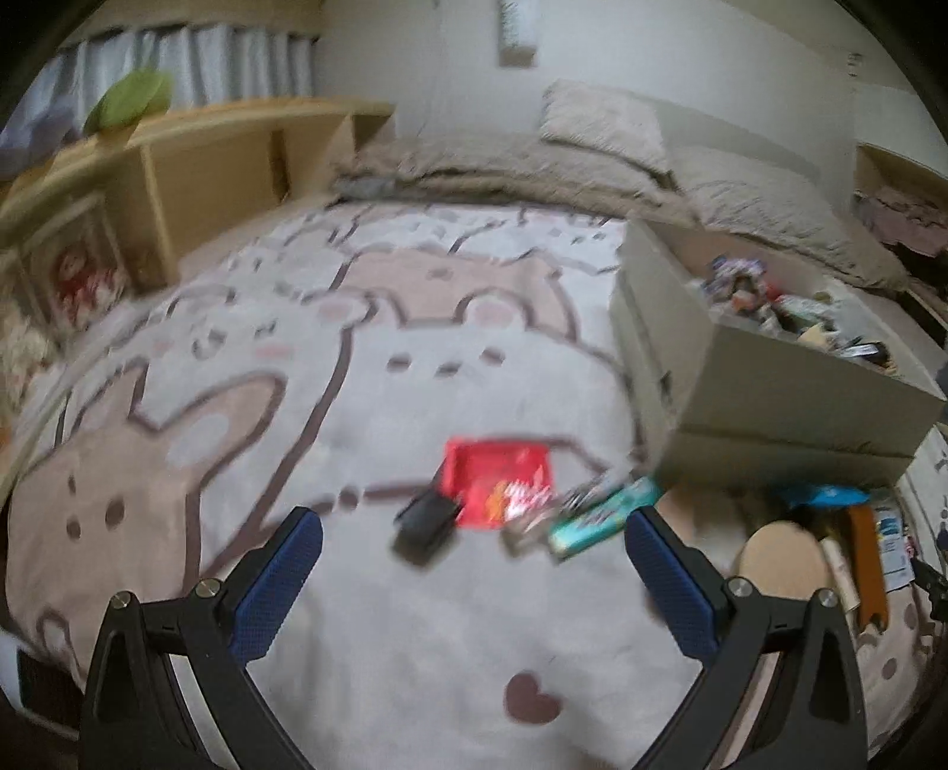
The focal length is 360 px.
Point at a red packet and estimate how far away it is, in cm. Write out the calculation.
Pixel: (498, 480)
Edges: (440, 483), (551, 487)
Apparent size = sqrt((551 - 440)^2 + (487 - 483)^2) = 111 px
True size ≈ 6.5 cm
Distance from the camera = focal length * true size / apparent size = 360 * 6.5 / 111 = 21.1 cm
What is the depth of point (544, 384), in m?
0.285
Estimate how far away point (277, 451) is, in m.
0.215
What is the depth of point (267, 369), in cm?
28.2
